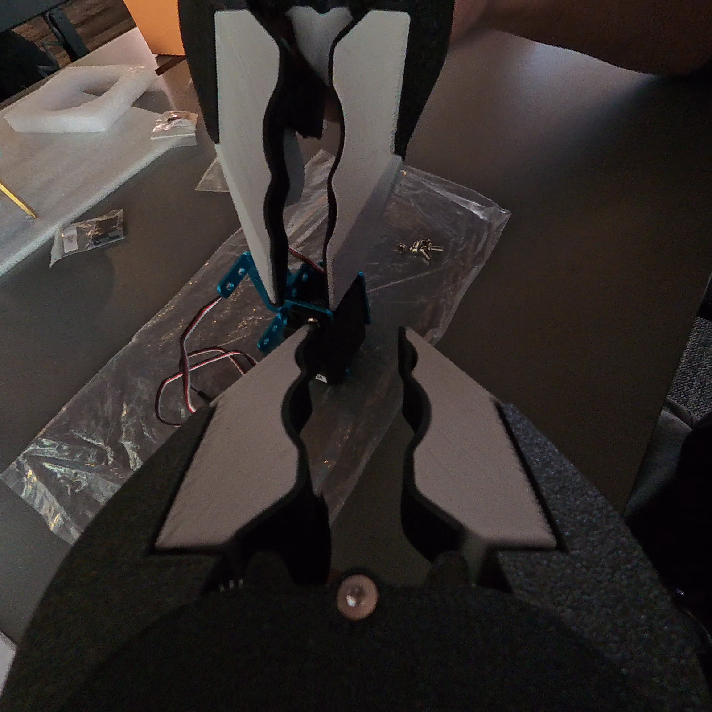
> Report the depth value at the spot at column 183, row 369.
~18.6 centimetres.
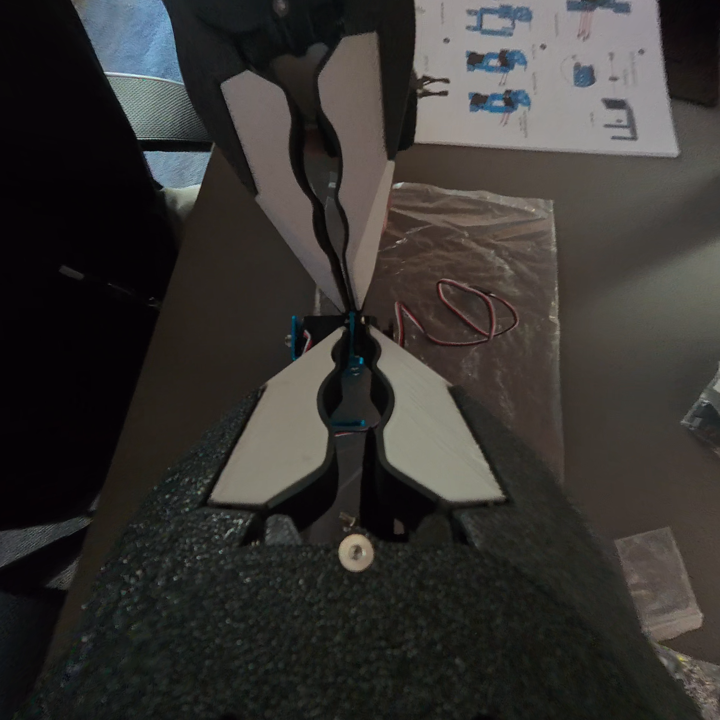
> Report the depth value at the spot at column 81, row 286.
~22.1 centimetres.
